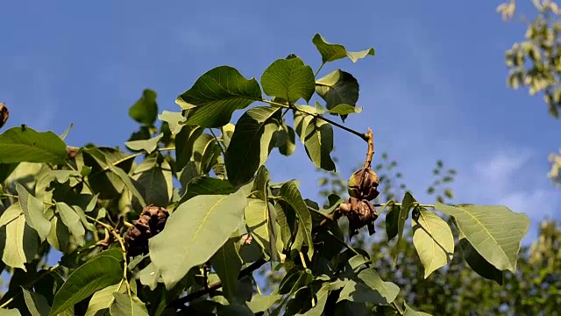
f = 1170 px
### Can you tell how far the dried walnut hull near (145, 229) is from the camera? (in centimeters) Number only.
116

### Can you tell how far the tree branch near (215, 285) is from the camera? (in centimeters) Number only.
123

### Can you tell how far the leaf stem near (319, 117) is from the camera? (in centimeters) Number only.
122

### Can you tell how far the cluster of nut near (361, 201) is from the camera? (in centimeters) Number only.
111

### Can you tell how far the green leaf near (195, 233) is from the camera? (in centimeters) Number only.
93

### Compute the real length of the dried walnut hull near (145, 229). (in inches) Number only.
2

